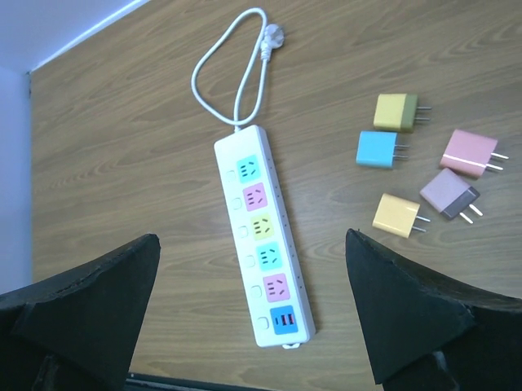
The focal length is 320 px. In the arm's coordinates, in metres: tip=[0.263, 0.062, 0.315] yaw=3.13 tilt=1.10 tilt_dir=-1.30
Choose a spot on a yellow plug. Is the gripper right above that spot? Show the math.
Yellow plug: at (395, 215)
Going straight down, the gripper lands at: (373, 244)
Error right in the image ≈ 0.033 m
Error up in the image ≈ 0.030 m
Image right, in the arm's axes = (cos(yaw), sin(yaw)) = (cos(3.13), sin(3.13)) = (-1.000, 0.012)
Image up, in the arm's axes = (-sin(yaw), cos(yaw)) = (-0.012, -1.000)
Move = error right * image right + error up * image up = 0.033 * (-1.000, 0.012) + 0.030 * (-0.012, -1.000) = (-0.033, -0.030) m
New position = tip + move = (0.263, 0.062) + (-0.033, -0.030) = (0.230, 0.032) m
Length of the move = sqrt((-0.033)^2 + (-0.030)^2) = 0.045 m
Lined up (within 0.02 m)? 0.045 >= 0.02, so no
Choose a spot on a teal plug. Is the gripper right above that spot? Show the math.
Teal plug: at (378, 146)
Going straight down, the gripper lands at: (373, 244)
Error right in the image ≈ 0.019 m
Error up in the image ≈ 0.113 m
Image right, in the arm's axes = (cos(yaw), sin(yaw)) = (cos(3.13), sin(3.13)) = (-1.000, 0.012)
Image up, in the arm's axes = (-sin(yaw), cos(yaw)) = (-0.012, -1.000)
Move = error right * image right + error up * image up = 0.019 * (-1.000, 0.012) + 0.113 * (-0.012, -1.000) = (-0.020, -0.113) m
New position = tip + move = (0.263, 0.062) + (-0.020, -0.113) = (0.243, -0.051) m
Length of the move = sqrt((-0.020)^2 + (-0.113)^2) = 0.115 m
Lined up (within 0.02 m)? 0.115 >= 0.02, so no
